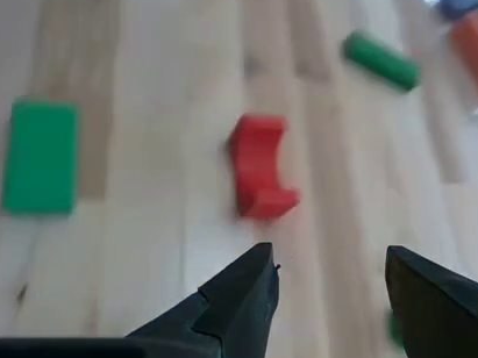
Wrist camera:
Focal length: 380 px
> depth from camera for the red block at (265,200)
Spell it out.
two hundred twenty-two millimetres
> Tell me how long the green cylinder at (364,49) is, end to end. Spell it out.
seventy-seven millimetres
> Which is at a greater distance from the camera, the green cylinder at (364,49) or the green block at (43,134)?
the green cylinder
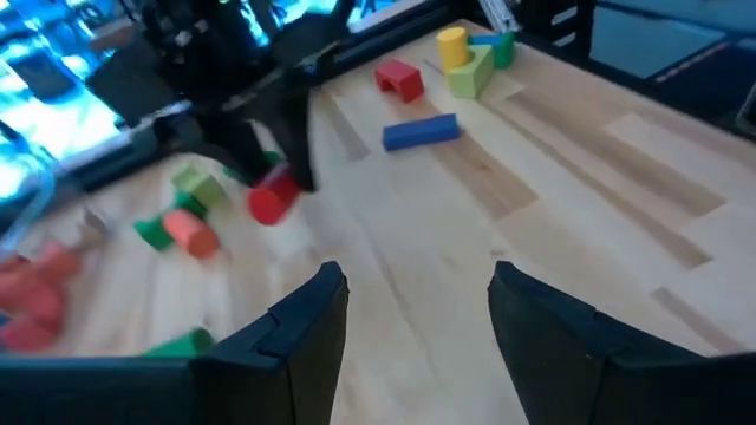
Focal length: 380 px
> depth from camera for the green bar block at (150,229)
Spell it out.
three hundred seventy-five millimetres
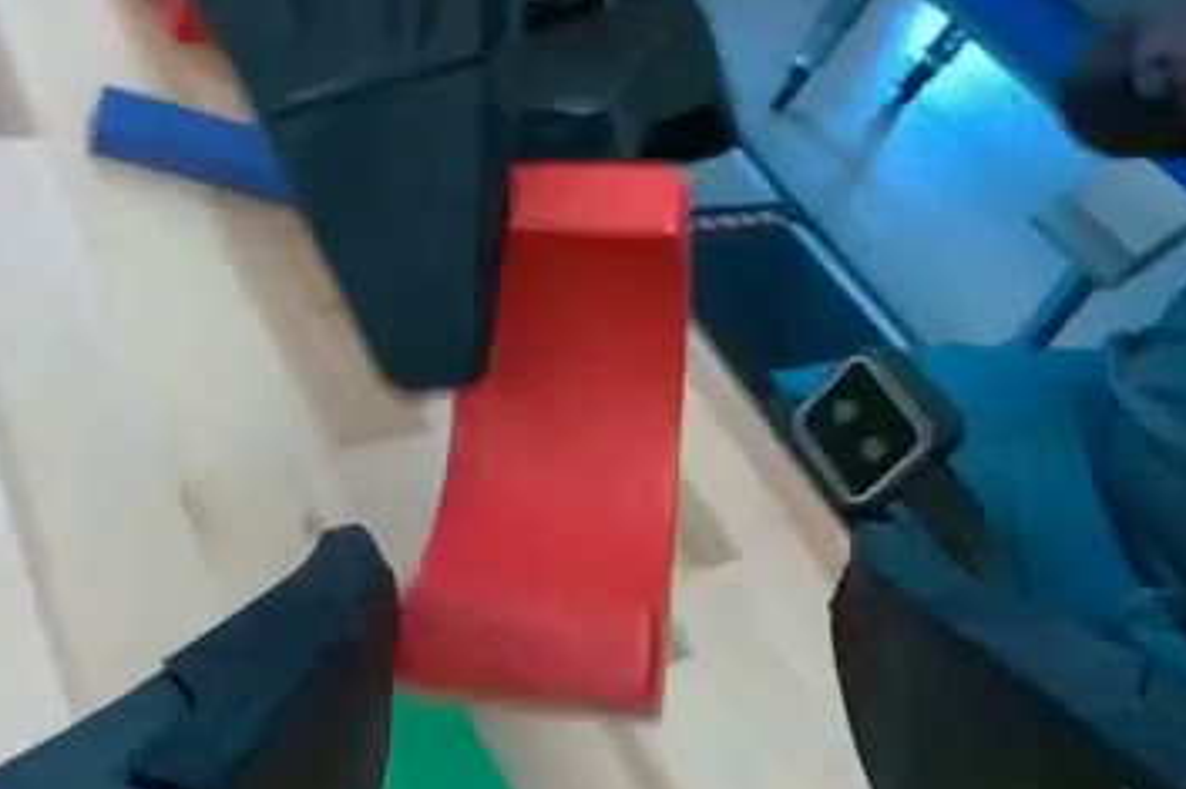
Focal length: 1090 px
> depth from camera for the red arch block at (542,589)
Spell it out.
one hundred fifteen millimetres
